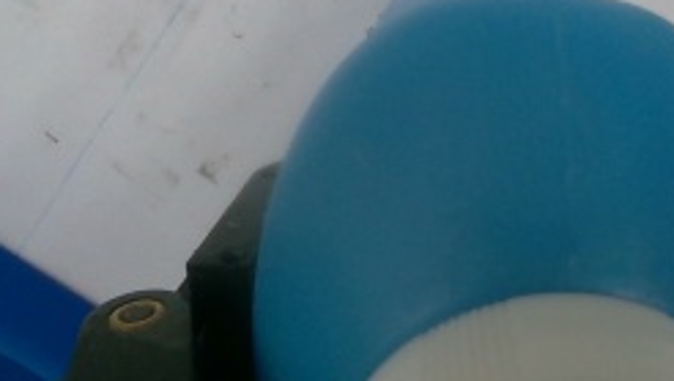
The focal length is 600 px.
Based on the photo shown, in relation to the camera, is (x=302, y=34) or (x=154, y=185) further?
(x=154, y=185)

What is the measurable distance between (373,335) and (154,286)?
200 mm

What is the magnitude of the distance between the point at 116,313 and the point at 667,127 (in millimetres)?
69

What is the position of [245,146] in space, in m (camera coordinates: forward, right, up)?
(0.225, -0.033, 0.016)

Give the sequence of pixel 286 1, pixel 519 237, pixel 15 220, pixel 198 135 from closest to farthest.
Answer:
1. pixel 519 237
2. pixel 286 1
3. pixel 198 135
4. pixel 15 220

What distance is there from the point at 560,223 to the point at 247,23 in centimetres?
17.1

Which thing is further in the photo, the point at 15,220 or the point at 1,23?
the point at 15,220

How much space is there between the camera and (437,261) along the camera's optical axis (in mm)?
63

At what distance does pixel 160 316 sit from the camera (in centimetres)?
7.5

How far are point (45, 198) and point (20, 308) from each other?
1.61 inches

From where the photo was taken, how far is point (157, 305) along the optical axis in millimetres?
78

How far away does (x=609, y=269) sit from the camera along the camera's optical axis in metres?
0.06

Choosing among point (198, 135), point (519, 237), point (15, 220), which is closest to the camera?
point (519, 237)

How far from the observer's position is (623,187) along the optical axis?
61 mm

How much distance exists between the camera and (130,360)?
0.07 m

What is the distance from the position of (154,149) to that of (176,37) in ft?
0.14

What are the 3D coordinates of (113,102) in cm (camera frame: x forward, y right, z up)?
(22.7, -8.0, 3.2)

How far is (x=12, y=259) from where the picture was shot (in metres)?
0.25

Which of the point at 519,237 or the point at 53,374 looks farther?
the point at 53,374

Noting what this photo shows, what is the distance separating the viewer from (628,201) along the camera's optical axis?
6.1 centimetres

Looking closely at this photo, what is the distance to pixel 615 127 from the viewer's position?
63mm

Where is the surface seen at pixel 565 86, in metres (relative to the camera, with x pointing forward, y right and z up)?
(0.064, 0.026, 0.012)

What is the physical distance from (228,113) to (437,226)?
16.9 centimetres
